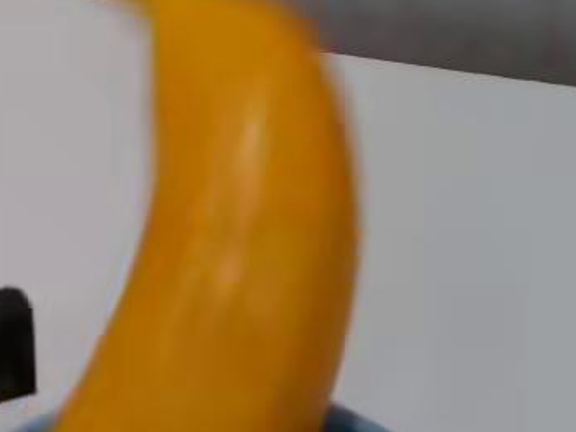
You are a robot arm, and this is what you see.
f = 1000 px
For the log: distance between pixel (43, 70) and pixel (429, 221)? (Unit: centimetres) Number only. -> 26.6
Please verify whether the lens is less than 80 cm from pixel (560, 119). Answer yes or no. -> yes
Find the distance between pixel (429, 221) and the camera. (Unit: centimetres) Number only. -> 45.4
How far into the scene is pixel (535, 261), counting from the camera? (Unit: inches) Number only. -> 16.8
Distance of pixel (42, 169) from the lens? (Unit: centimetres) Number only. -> 52.5
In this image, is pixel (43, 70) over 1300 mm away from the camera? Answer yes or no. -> no
